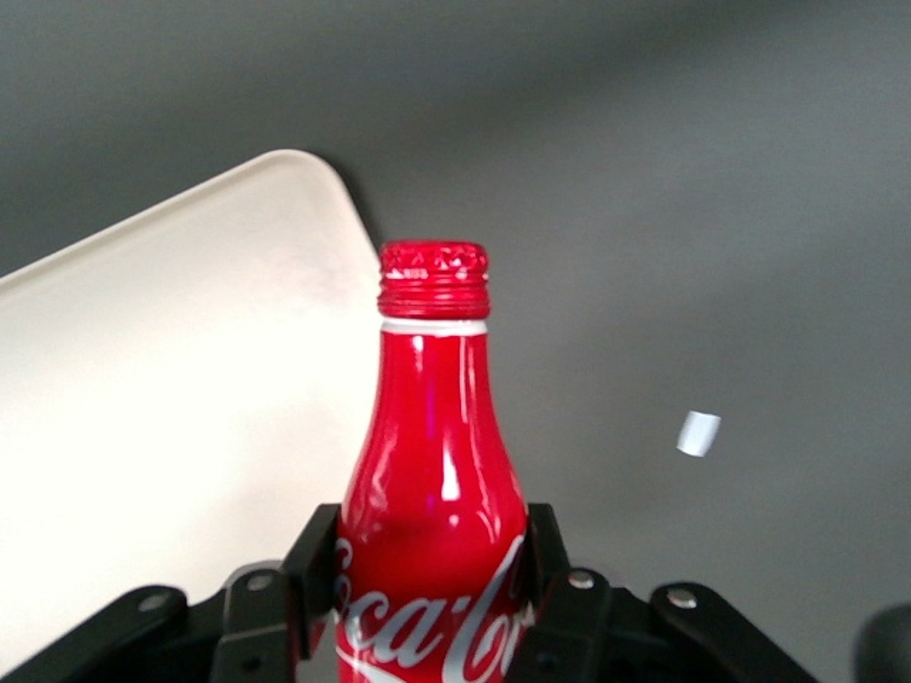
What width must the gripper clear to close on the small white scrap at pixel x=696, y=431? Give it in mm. 24
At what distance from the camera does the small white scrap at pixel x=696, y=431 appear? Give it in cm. 36.3
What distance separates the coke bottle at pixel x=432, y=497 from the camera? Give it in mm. 124
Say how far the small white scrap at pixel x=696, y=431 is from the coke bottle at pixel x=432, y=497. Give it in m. 0.290
